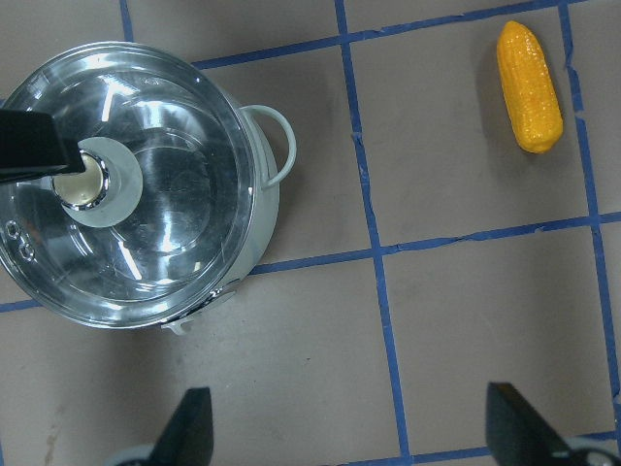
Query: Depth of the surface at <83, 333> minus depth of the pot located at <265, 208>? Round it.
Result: 11 centimeters
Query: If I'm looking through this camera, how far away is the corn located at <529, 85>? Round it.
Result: 45 centimeters
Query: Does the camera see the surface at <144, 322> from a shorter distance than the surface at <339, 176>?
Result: Yes
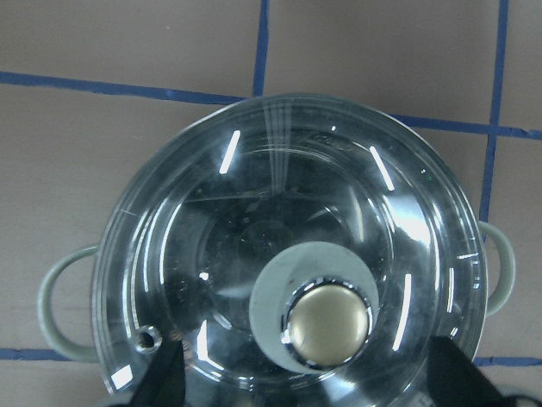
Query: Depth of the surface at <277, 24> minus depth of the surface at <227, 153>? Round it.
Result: 12 centimeters
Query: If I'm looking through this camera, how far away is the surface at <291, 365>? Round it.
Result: 20 centimeters
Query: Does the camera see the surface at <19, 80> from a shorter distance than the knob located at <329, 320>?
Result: No
